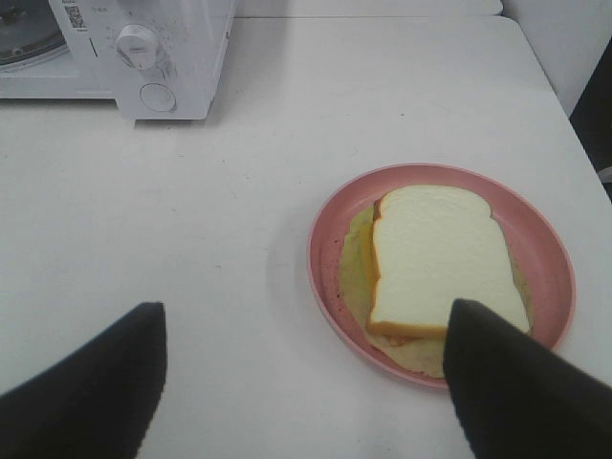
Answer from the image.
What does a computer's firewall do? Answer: Filters network traffic
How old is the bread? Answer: I can't tell how old the bread is from a photo.
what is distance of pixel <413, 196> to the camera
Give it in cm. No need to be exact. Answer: 40 centimeters.
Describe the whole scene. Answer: A round pink plate holding bread with yellowish-green and orange layers sits on the right side of a plain white surface. Part of a grey and white object with a round knob is visible at the top left. Two dark, blurry gripper fingers reach in from the bottom corners.
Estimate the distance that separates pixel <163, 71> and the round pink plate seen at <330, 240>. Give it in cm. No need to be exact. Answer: 24 centimeters.
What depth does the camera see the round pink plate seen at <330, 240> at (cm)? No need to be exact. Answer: 42 centimeters.
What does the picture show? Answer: A pink plate with bread and some yellowish-green and orange pieces sits on a white surface, with dark gripper fingers at the bottom edge.
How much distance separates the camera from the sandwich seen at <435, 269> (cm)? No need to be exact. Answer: 35 centimeters.
